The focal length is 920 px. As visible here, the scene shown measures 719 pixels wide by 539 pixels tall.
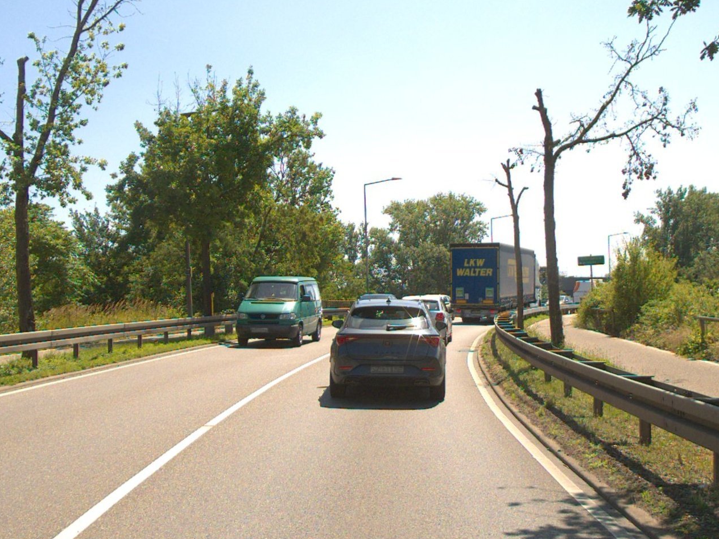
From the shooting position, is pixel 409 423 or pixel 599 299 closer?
pixel 409 423

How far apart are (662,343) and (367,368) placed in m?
11.6

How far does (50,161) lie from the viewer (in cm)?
1852

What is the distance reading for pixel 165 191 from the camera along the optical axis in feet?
92.7

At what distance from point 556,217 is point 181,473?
11.9 m

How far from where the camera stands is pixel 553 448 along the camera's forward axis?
931 cm

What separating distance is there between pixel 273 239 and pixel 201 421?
118ft

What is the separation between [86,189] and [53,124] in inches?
53.2

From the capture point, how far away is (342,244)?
53299mm

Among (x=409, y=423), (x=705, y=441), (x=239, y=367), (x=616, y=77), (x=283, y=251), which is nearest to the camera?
(x=705, y=441)

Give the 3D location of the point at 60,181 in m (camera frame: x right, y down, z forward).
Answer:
(-5.93, -1.66, 18.21)

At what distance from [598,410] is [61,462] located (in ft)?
20.2

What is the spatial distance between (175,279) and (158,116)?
58.8 ft

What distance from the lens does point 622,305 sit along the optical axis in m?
27.9

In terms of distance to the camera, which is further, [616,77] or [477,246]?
[477,246]

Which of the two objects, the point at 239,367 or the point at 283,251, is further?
the point at 283,251

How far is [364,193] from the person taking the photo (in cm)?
6166

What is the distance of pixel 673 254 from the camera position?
92.1 feet

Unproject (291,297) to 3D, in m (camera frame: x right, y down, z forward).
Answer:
(-2.08, 0.83, 28.19)

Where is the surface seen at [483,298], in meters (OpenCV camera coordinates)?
(6.31, 1.40, 46.79)

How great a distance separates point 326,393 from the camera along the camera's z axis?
1436 cm

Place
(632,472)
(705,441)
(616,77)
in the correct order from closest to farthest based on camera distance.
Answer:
(705,441)
(632,472)
(616,77)

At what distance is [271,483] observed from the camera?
7.48 m
